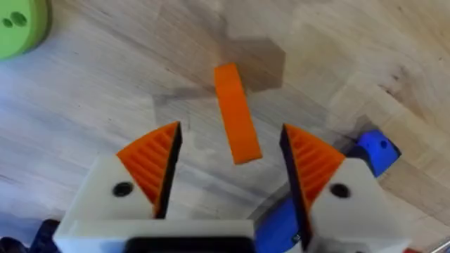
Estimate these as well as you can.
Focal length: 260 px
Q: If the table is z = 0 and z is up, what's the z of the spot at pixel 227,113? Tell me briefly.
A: Its height is 2.5 inches.
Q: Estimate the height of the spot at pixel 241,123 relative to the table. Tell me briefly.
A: Its height is 2.9 inches.
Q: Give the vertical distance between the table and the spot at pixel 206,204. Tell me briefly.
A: It's 0.0 inches up.
